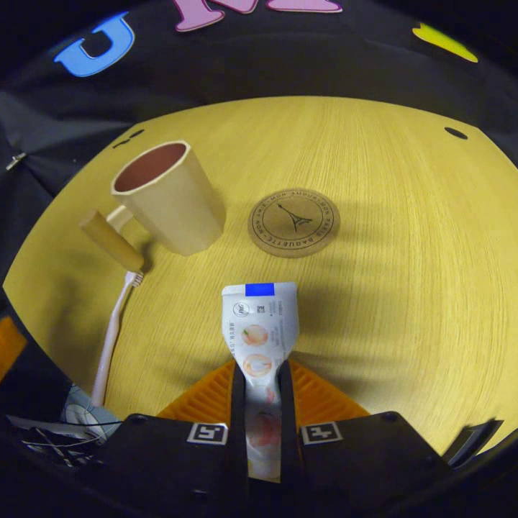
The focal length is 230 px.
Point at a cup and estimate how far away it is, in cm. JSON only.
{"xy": [164, 193], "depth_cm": 15.3}
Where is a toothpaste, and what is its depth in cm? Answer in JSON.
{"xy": [260, 304], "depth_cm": 12.9}
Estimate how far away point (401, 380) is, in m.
0.12
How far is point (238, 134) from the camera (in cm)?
34.7
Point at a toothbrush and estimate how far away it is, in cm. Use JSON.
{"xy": [132, 275], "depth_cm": 20.9}
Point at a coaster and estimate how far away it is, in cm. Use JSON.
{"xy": [292, 224], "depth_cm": 21.4}
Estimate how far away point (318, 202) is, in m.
0.22
